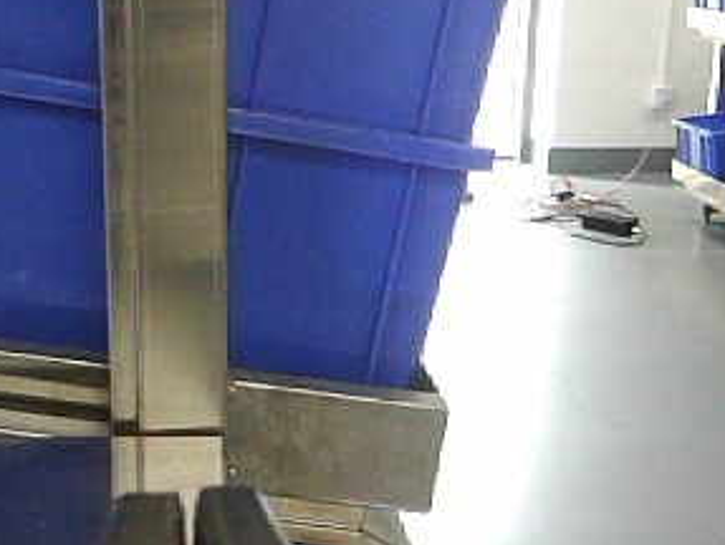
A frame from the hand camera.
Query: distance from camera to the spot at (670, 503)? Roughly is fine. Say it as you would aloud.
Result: Two hundred eighty-eight centimetres
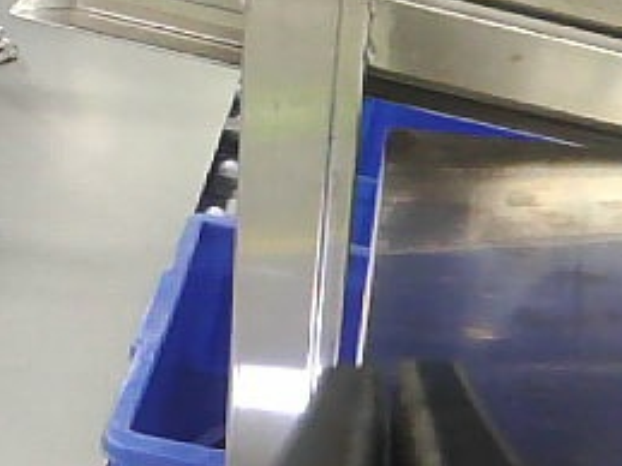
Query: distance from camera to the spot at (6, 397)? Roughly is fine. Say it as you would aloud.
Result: One hundred eighty-one centimetres
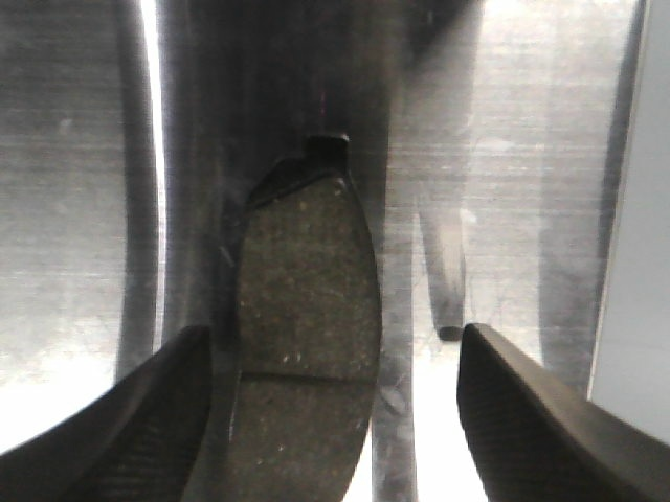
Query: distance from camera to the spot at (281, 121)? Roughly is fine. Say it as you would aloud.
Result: Thirteen centimetres
